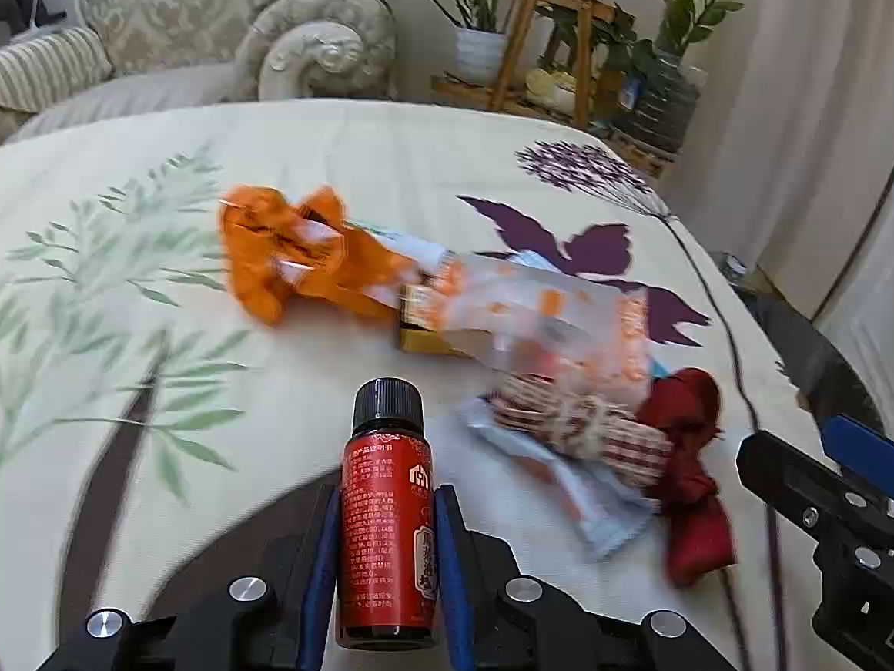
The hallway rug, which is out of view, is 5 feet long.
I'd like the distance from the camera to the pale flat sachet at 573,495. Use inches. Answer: about 5.0 in
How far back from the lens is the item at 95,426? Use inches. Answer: about 5.6 in
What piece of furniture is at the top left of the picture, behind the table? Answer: It is a sofa with a scrolled arm.
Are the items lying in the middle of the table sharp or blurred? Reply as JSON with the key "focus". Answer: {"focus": "blurred"}
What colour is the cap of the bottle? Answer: Black
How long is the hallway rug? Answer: The hallway rug is 5 feet long.
